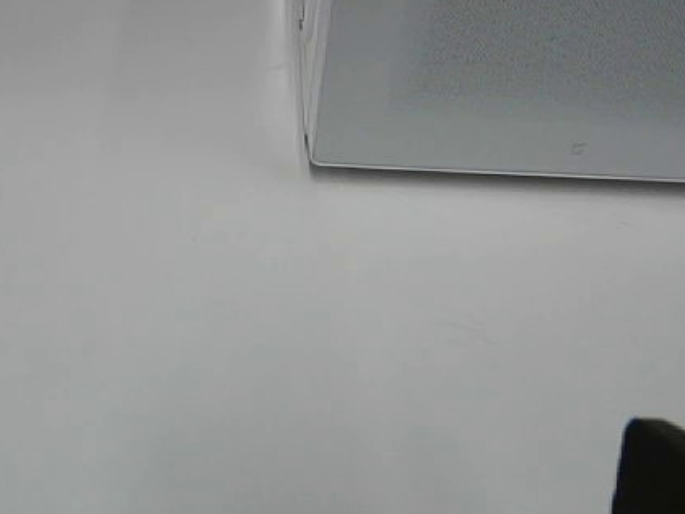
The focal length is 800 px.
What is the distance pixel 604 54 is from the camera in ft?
1.498

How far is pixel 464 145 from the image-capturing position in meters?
0.501

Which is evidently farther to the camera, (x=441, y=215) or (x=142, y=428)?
(x=441, y=215)

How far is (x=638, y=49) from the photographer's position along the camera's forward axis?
0.455 meters

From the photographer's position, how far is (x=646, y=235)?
1.677 feet

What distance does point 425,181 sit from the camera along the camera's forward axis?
528 millimetres

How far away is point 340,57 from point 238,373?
18.3 centimetres

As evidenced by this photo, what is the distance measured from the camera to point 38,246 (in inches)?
18.23

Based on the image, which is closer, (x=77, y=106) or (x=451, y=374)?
(x=451, y=374)

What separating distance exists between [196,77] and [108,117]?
7.6 centimetres

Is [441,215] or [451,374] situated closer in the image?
[451,374]

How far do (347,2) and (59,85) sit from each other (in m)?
0.250

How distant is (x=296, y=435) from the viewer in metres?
0.394

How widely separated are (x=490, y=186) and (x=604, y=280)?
0.096 metres

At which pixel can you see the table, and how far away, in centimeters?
(191, 244), 47.5 centimeters

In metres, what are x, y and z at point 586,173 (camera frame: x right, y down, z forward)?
(0.154, -0.053, 0.522)

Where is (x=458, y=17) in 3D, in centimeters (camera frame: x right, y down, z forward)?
(6.1, -12.7, 43.5)

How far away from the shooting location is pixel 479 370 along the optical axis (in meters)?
0.427
